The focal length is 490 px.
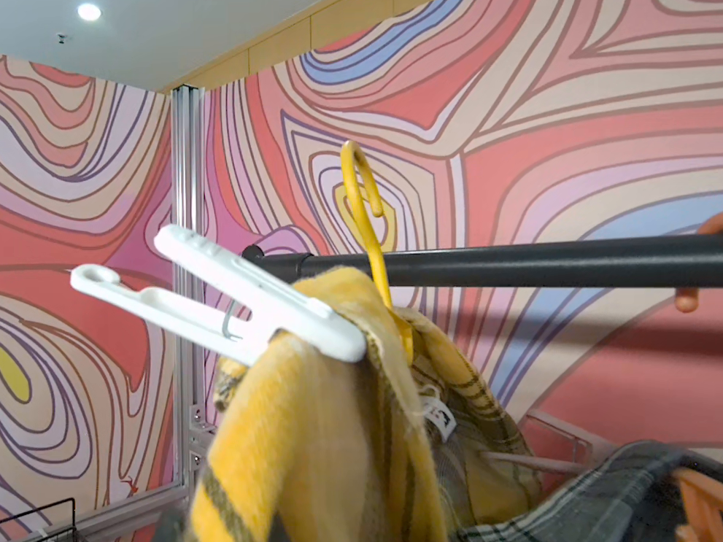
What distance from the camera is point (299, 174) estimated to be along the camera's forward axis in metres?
0.621

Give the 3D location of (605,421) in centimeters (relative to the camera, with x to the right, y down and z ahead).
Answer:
(18.2, 11.0, 46.0)

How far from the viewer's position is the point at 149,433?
66.4cm

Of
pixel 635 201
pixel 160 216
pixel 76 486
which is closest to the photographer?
pixel 635 201

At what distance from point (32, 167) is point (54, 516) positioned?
413 millimetres

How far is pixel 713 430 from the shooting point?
0.424 meters

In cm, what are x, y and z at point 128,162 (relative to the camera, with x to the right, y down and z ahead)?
(-32.9, -14.4, 63.3)

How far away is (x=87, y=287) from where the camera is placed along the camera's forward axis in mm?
131

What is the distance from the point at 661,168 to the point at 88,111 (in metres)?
0.609

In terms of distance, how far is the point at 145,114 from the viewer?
2.154 feet

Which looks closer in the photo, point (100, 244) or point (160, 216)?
point (100, 244)

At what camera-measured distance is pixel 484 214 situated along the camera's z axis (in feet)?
1.679

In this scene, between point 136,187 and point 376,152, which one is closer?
point 376,152

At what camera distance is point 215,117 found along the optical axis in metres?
0.690

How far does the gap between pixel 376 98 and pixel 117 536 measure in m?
0.610

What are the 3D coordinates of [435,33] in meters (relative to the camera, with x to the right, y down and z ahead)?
(0.070, -0.229, 0.535)

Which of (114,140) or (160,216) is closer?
(114,140)

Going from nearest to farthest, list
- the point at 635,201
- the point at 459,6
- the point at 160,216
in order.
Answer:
the point at 635,201
the point at 459,6
the point at 160,216

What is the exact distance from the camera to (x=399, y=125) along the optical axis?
557 millimetres

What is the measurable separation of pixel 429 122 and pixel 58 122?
45.3 centimetres

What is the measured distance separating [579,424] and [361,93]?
36.9cm

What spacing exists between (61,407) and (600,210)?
0.607 m

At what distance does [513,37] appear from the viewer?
0.498 m
